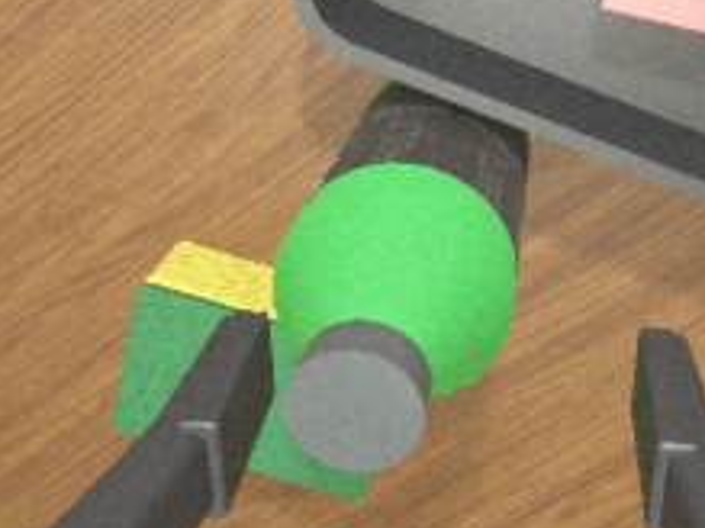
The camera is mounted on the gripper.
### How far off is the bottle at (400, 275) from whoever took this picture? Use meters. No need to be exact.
0.23 meters

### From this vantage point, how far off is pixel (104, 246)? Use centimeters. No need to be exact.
40 centimeters

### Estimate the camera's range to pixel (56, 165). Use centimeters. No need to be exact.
39 centimeters

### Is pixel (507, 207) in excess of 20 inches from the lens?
No

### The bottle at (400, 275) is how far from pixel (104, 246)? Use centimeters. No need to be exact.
20 centimeters

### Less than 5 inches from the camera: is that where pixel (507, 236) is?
No

